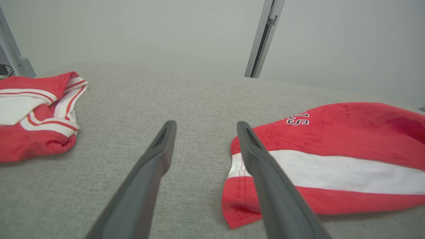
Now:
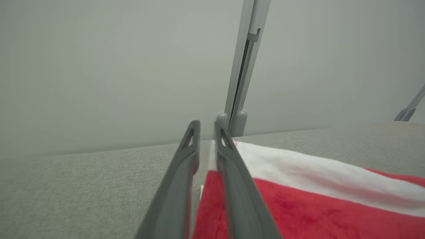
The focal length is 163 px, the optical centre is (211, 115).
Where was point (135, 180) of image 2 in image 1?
[188, 70]
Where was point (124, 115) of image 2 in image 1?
[175, 64]
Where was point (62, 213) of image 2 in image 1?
[160, 71]
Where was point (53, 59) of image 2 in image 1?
[142, 19]
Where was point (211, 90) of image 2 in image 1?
[235, 54]
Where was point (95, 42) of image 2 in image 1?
[168, 11]
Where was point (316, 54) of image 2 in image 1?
[321, 37]
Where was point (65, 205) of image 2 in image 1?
[161, 70]
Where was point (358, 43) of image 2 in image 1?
[360, 32]
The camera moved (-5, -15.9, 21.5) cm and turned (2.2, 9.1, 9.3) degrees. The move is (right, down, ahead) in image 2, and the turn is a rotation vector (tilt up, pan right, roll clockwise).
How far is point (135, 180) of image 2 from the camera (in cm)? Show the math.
Match in image 1: (188, 70)
Lens distortion: small
Without the rotation = (188, 70) rotated by (-2.2, -9.1, -9.3) degrees = (154, 82)
Parallax in y = 82 - 180 = -98 px
Pixels from centre = 82 - 115 = -33 px
Depth = (focal length × move down - pixels from centre × move ahead) / parallax = (163 × (-15.9) - (-33) × 21.5) / (-98) = (-2591.7 - (-709.5)) / (-98) = -1882.2 / (-98) = 19.2 cm
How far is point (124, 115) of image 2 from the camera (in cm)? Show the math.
Match in image 1: (175, 64)
Lens distortion: small
Without the rotation = (175, 64) rotated by (-2.2, -9.1, -9.3) degrees = (139, 77)
Parallax in y = 77 - 115 = -38 px
Pixels from centre = 77 - 115 = -38 px
Depth = (focal length × move down - pixels from centre × move ahead) / parallax = (163 × (-15.9) - (-38) × 21.5) / (-38) = (-2591.7 - (-817)) / (-38) = -1774.7 / (-38) = 46.7 cm
